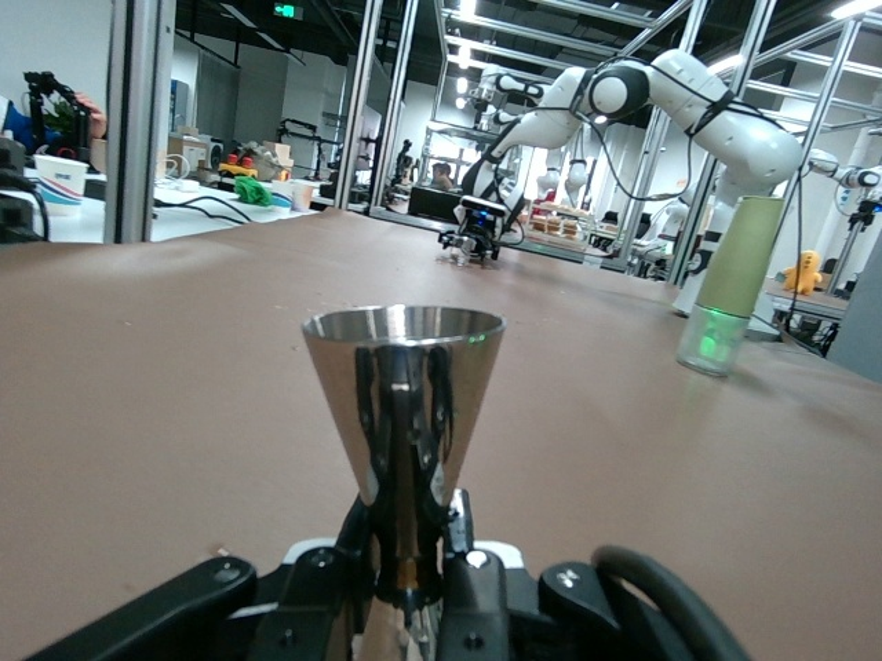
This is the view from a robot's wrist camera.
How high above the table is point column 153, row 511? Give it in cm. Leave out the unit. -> 0.0
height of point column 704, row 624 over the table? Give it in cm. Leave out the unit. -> 10.6
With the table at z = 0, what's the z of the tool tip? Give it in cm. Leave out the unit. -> 6.1
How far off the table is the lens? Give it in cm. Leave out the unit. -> 16.6
